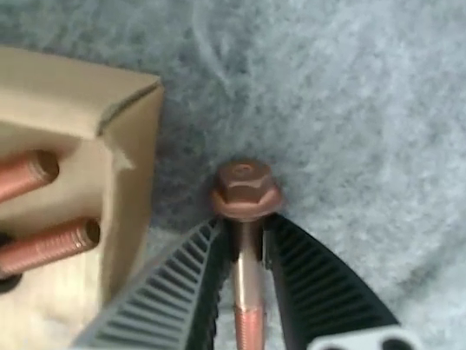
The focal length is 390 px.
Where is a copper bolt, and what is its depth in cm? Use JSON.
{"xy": [29, 171], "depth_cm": 11.2}
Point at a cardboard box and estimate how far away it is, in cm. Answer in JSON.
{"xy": [89, 113], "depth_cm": 8.8}
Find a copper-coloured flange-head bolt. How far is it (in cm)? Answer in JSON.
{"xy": [246, 194], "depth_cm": 11.1}
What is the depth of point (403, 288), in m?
0.143
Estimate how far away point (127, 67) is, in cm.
11.9
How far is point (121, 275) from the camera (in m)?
0.115
